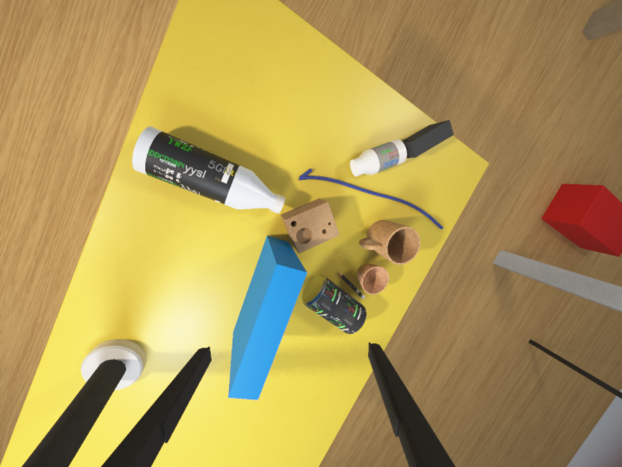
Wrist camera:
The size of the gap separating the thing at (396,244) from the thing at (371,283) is 0.020 metres.
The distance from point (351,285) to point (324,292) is 0.098 metres.
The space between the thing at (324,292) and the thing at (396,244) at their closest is 0.087 metres.
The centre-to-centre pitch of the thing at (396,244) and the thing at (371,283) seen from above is 0.085 metres.
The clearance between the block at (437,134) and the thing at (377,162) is 0.006 metres.
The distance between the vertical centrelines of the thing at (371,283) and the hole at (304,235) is 0.179 metres.
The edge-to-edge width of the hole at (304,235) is 0.028 metres.
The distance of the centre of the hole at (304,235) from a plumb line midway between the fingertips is 0.076 metres.
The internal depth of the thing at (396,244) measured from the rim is 0.074 metres.
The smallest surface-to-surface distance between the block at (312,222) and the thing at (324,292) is 0.071 metres.
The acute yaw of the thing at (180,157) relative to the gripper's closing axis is 25°.
